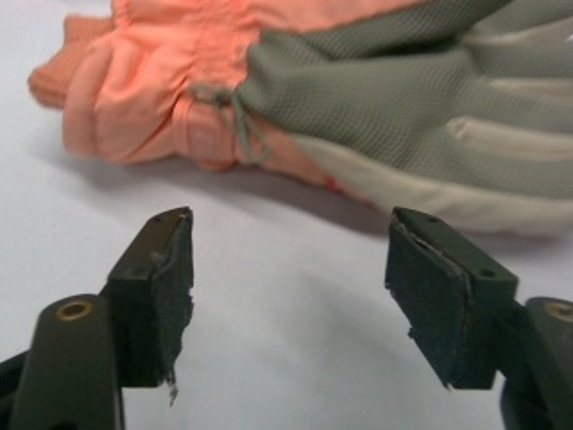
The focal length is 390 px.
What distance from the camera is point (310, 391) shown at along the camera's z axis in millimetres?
126

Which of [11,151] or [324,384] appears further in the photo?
[11,151]

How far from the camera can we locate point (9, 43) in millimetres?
216

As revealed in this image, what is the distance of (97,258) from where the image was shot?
14.8 cm

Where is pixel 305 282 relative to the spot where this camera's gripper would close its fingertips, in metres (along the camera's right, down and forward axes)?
(0.006, 0.018, 0.032)

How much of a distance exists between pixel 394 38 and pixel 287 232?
8.0 centimetres

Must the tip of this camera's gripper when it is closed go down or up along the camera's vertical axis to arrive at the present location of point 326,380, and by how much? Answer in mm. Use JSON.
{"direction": "down", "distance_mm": 48}

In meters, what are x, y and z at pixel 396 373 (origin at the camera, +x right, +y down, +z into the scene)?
(0.036, 0.052, 0.129)

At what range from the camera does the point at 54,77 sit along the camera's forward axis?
0.149 m

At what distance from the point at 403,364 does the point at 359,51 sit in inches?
4.31

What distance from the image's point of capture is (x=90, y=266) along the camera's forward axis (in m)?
0.147

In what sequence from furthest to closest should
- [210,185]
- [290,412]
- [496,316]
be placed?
[210,185] → [290,412] → [496,316]

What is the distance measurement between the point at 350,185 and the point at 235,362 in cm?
7.1

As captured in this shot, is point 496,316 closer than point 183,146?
Yes

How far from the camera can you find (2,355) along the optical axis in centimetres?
12.9

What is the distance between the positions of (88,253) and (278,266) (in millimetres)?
76

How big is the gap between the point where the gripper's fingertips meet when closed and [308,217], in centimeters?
4.7

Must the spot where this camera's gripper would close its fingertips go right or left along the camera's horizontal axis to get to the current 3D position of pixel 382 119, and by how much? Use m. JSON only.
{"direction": "right", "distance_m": 0.031}

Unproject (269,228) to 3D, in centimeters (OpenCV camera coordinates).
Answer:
(-0.7, 0.5, 15.5)

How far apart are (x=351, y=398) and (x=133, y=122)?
12.4cm

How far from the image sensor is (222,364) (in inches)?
5.12

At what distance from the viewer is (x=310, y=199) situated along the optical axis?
16.3 centimetres

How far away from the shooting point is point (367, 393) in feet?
0.414

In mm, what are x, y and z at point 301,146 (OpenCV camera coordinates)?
(5, -24, 137)

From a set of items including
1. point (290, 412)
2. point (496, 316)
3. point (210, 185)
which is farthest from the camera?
point (210, 185)

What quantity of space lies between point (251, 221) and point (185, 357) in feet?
0.187
